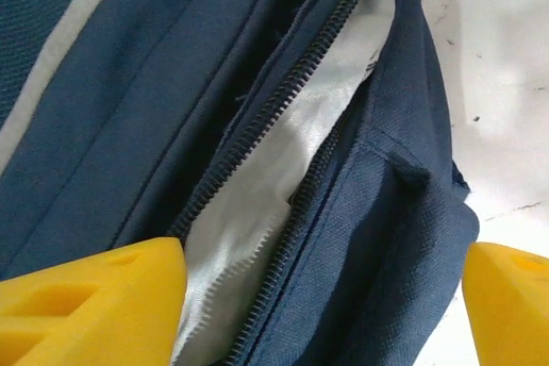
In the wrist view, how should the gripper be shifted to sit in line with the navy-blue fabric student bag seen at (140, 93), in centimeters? Left: 5.3 centimetres, up: 2.4 centimetres
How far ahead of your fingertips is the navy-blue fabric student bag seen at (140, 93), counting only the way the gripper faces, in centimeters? Around 4.0 centimetres
